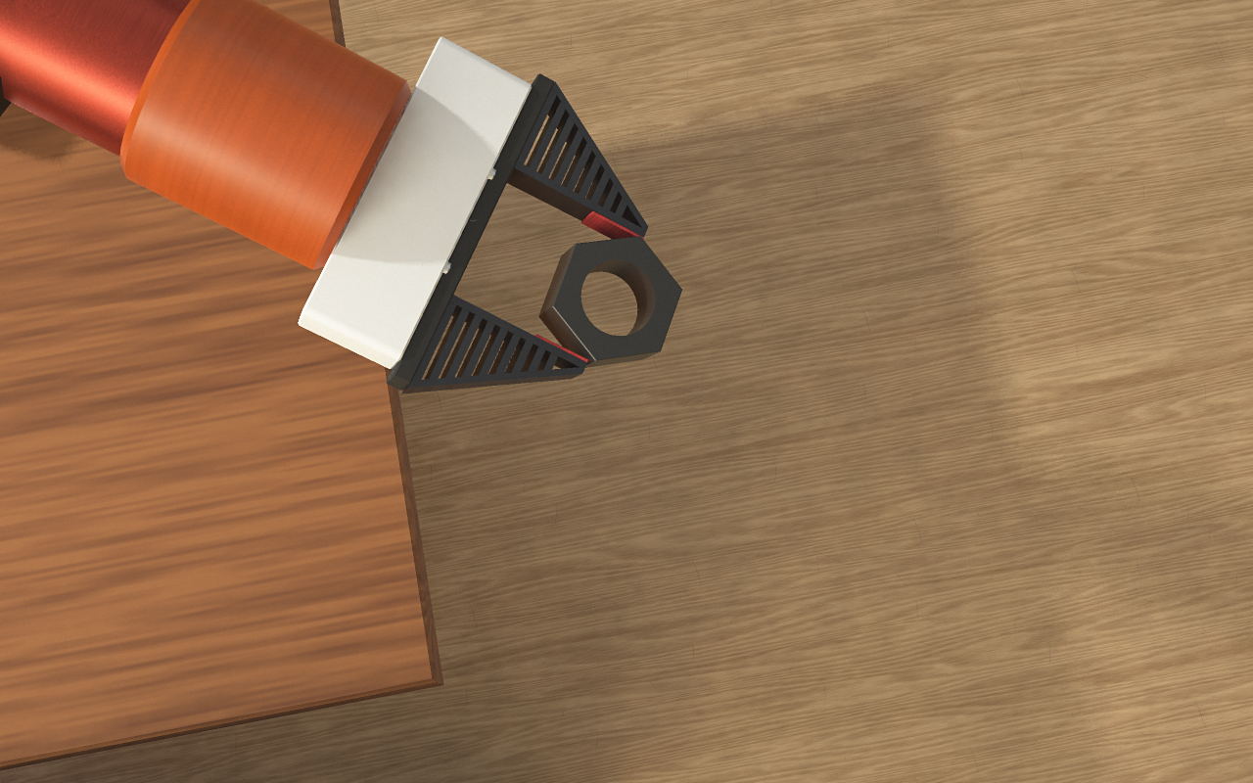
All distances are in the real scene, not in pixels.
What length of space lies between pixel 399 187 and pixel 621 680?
3.229 feet

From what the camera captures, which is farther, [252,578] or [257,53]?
[252,578]

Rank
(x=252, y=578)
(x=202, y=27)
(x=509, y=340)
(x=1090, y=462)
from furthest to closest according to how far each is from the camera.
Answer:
(x=1090, y=462)
(x=252, y=578)
(x=509, y=340)
(x=202, y=27)

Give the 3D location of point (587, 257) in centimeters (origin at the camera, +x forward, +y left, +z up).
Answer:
(45.3, 1.2, 4.3)

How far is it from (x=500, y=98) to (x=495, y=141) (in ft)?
0.047

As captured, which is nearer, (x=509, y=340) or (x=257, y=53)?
(x=257, y=53)

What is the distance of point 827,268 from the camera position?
146.2 centimetres

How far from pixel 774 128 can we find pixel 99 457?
94.4 centimetres

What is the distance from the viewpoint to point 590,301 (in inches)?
57.25

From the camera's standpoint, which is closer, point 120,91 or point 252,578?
point 120,91

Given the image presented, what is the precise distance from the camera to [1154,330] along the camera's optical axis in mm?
1443

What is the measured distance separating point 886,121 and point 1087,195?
0.224 metres

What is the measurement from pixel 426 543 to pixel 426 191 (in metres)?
0.986

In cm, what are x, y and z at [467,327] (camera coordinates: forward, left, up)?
(44.8, 5.1, 2.0)

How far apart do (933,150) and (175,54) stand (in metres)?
1.196

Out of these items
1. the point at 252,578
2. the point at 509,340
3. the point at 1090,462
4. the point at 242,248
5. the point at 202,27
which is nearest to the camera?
the point at 202,27

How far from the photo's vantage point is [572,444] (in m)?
1.416

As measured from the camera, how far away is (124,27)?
15.86 inches

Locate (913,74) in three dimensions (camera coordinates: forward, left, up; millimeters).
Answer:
(1518, -310, 342)

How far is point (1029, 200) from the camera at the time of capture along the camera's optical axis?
4.857ft

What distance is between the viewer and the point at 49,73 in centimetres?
40.4

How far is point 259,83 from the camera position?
40.7cm

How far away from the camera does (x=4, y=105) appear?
1.379 feet
